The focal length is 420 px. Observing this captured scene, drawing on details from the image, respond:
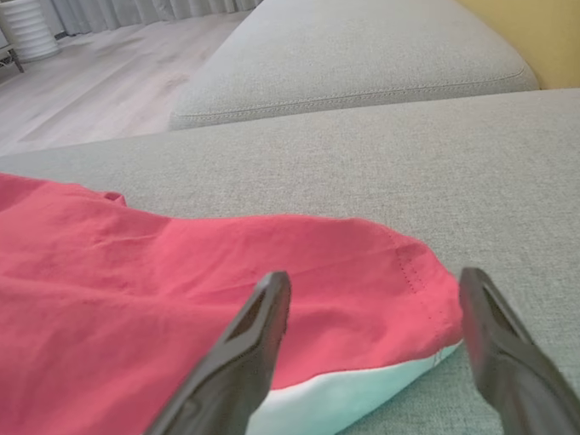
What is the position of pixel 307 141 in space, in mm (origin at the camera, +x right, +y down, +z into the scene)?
(15, -62, 352)

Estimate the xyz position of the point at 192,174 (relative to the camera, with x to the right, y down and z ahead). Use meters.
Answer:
(-0.071, -0.031, 0.335)

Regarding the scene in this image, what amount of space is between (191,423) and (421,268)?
0.445ft

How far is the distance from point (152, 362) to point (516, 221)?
0.193 m

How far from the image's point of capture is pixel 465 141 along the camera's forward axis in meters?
0.306

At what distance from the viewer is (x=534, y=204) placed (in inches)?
8.98

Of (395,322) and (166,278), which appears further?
(166,278)

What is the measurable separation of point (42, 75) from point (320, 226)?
3.000m

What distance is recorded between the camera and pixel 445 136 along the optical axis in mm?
319

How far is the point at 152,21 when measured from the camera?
145.64 inches

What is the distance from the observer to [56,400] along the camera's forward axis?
16.5cm

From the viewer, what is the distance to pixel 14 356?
0.175 metres

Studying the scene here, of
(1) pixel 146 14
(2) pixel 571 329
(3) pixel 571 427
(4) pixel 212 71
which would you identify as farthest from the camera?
(1) pixel 146 14

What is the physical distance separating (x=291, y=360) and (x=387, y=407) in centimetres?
4.2

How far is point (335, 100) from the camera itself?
0.579 metres

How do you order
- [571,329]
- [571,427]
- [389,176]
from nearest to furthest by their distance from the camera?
[571,427] < [571,329] < [389,176]

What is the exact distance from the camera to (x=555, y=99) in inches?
14.34

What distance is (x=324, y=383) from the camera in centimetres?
14.8

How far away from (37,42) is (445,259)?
11.550 ft

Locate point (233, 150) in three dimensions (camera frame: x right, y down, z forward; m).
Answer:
(-0.044, -0.054, 0.360)

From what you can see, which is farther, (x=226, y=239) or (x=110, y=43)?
(x=110, y=43)

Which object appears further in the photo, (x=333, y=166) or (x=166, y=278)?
(x=333, y=166)

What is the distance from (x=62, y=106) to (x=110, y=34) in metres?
1.772
